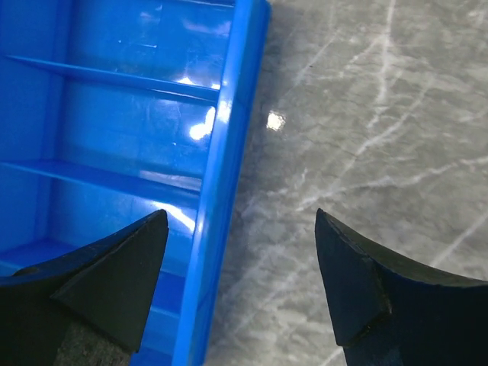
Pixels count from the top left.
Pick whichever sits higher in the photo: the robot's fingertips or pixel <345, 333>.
The robot's fingertips are higher in the photo.
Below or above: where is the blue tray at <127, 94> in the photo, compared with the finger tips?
The blue tray at <127, 94> appears above the finger tips in the photo.
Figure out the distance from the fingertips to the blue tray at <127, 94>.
18.8 centimetres, roughly.
